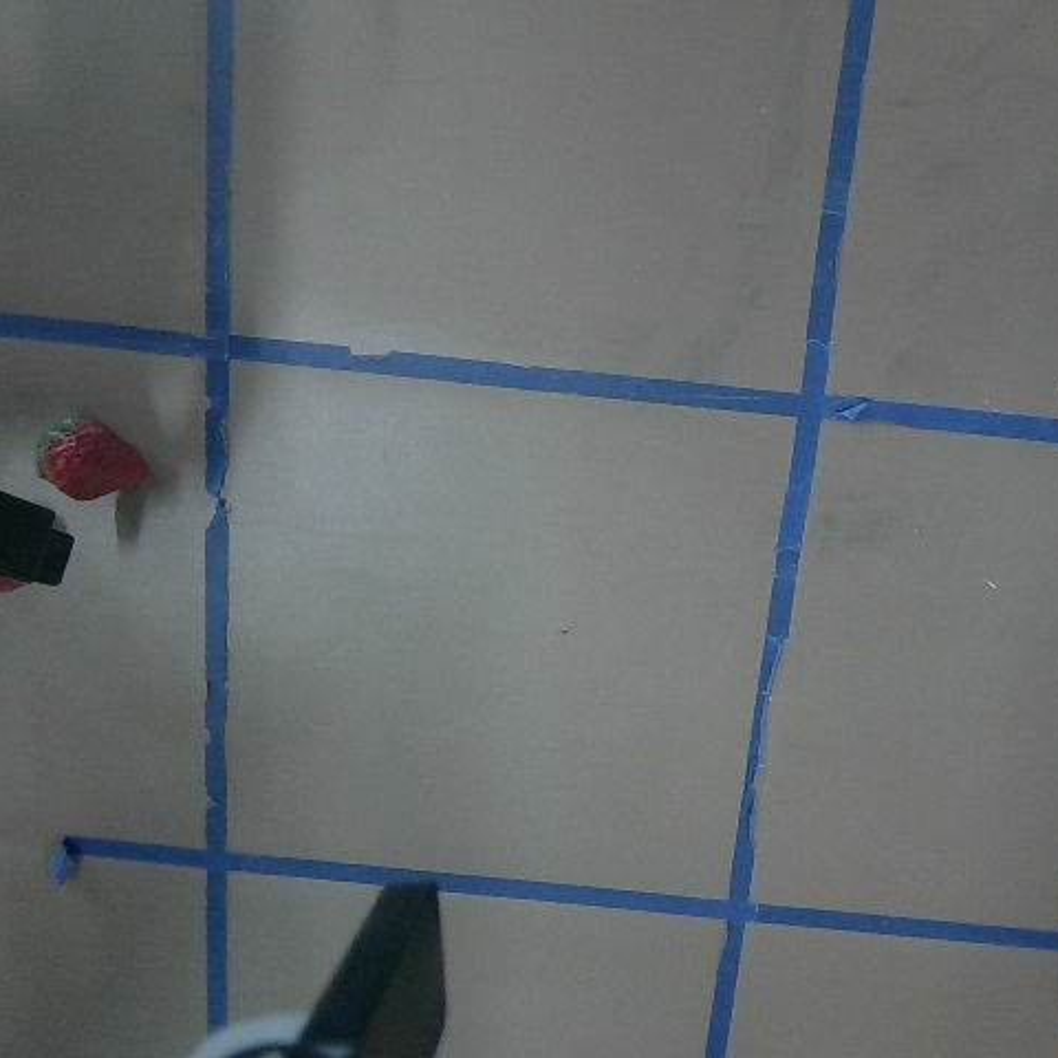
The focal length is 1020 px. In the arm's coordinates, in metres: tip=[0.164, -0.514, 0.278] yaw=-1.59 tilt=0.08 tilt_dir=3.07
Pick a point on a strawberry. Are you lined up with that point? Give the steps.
Strawberry: at (84, 457)
Spot straight below the gripper: (706, 551)
Error right in the picture: about -0.243 m
Error up in the picture: about 0.048 m
Picture right, in the arm's axes = (cos(yaw), sin(yaw)) = (cos(-1.59), sin(-1.59)) = (-0.019, -1.000)
Picture up, in the arm's axes = (-sin(yaw), cos(yaw)) = (1.000, -0.019)
Move = error right * picture right + error up * picture up = -0.243 * (-0.019, -1.000) + 0.048 * (1.000, -0.019) = (0.053, 0.242) m
Target = tip + move = (0.164, -0.514) + (0.053, 0.242) = (0.217, -0.272) m
Distance to move = sqrt(0.053^2 + 0.242^2) = 0.248 m
Lined up (within 0.02 m)? 0.248 >= 0.02, so no
